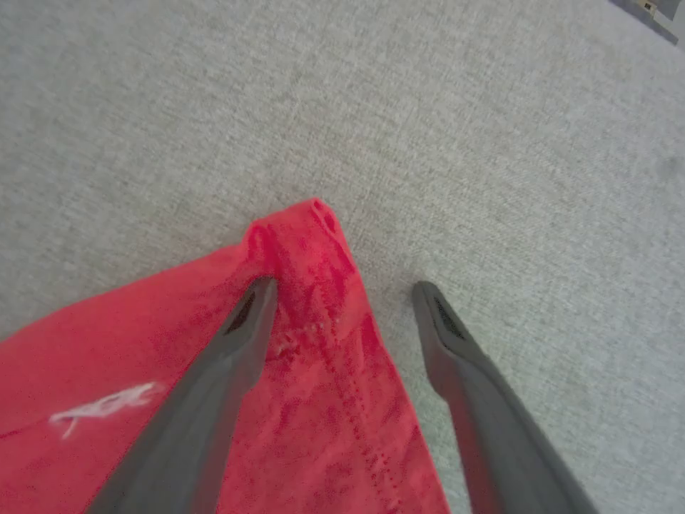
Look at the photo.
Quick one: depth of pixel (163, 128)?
Maybe 10.3 centimeters.
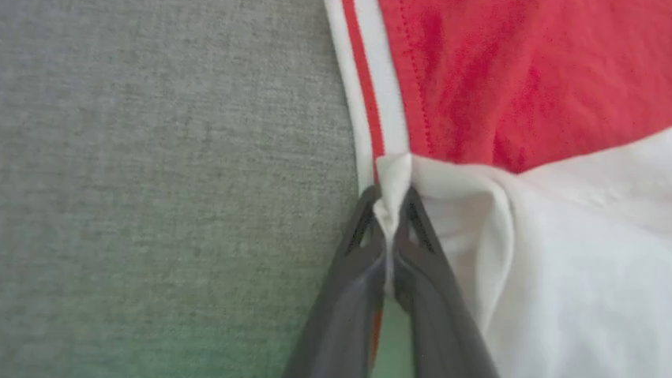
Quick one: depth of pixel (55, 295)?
Maybe 9.2 centimeters.
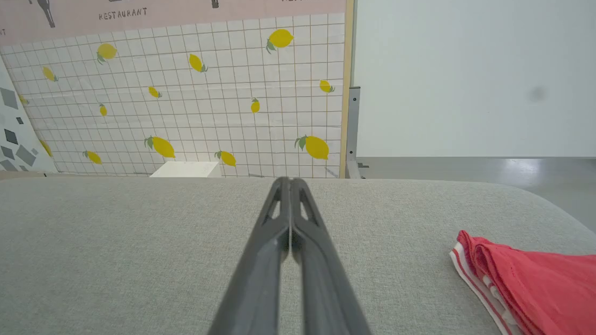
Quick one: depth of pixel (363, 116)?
Maybe 104.6 centimeters.
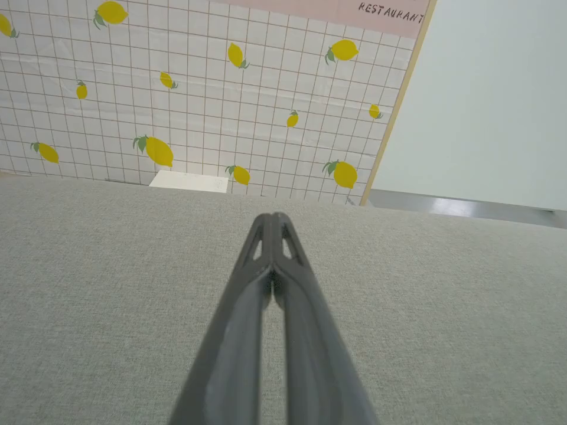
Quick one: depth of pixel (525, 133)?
Maybe 114.1 centimeters.
